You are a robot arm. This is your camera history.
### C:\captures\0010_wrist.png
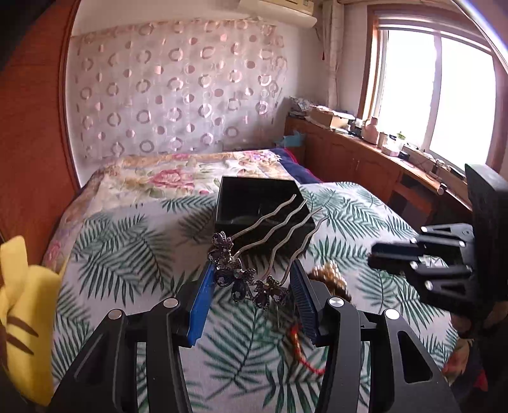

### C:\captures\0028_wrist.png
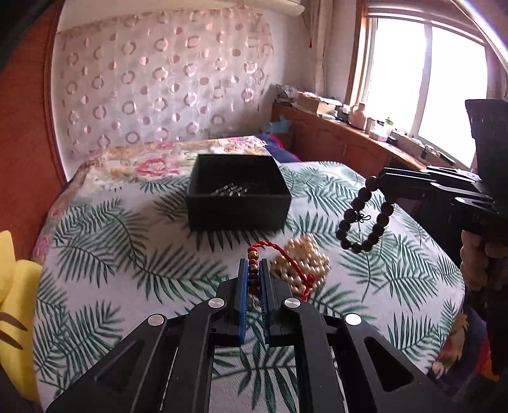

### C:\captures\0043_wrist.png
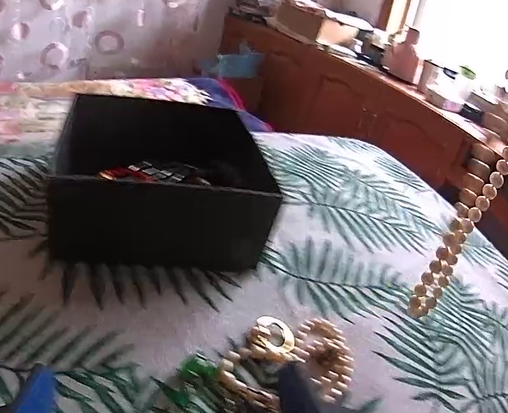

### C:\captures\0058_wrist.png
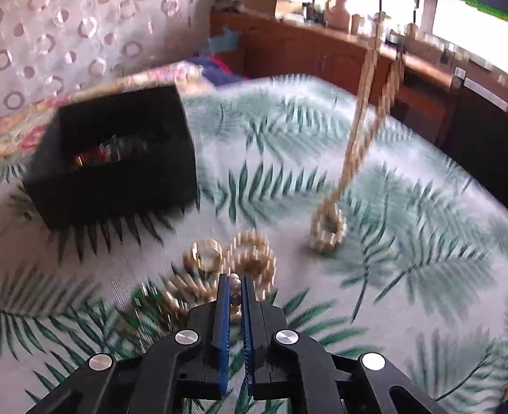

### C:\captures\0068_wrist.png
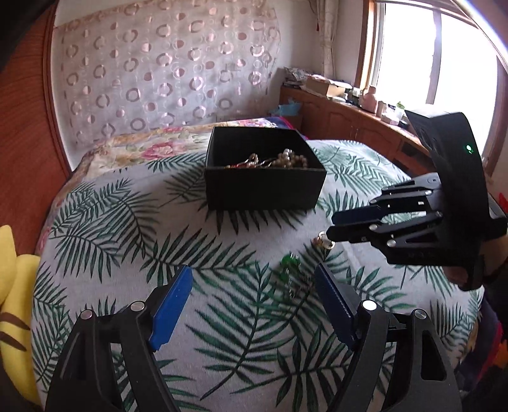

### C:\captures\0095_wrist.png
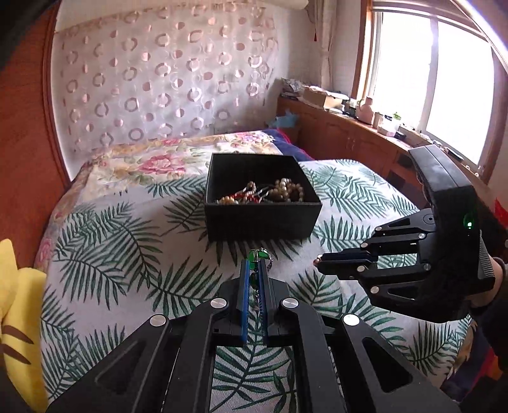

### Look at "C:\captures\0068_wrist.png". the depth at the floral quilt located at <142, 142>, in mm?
About 1025 millimeters.

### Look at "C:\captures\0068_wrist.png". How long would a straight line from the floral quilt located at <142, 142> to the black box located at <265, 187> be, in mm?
About 1169 millimeters.

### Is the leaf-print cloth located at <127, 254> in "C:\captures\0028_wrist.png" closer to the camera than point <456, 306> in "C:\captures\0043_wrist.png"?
Yes.

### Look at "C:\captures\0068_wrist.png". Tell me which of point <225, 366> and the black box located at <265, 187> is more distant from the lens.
The black box located at <265, 187>.

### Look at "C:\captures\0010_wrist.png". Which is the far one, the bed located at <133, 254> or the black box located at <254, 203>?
The black box.

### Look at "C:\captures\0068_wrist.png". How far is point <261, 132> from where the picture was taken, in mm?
About 277 millimeters.

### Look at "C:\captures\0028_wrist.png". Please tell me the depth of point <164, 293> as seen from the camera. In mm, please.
About 177 millimeters.

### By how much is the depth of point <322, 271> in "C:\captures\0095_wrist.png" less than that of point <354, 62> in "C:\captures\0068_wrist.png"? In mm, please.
1109 millimeters.

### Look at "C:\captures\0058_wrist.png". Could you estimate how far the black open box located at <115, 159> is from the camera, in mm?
About 161 millimeters.

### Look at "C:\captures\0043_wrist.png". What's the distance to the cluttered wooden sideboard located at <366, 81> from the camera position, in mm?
About 1523 millimeters.

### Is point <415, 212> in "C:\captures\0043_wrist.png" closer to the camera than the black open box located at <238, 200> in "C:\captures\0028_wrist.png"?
No.

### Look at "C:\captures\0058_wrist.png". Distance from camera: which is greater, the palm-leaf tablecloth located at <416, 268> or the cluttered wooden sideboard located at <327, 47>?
The cluttered wooden sideboard.

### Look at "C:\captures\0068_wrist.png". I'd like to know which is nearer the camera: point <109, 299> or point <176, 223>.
Point <109, 299>.

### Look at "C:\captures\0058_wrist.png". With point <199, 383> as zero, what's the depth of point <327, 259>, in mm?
About 126 millimeters.

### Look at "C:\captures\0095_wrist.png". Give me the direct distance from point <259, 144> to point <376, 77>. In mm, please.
About 1500 millimeters.

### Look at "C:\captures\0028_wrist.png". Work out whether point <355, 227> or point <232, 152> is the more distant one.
Point <232, 152>.

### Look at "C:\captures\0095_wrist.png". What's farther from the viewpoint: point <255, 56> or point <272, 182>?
Point <255, 56>.

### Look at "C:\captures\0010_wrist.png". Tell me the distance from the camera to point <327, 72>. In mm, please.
About 1623 millimeters.

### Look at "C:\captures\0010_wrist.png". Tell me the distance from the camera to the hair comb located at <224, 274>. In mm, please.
About 115 millimeters.

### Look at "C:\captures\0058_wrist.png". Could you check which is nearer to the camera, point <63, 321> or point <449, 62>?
Point <63, 321>.

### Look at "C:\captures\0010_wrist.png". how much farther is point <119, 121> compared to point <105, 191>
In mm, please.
About 632 millimeters.

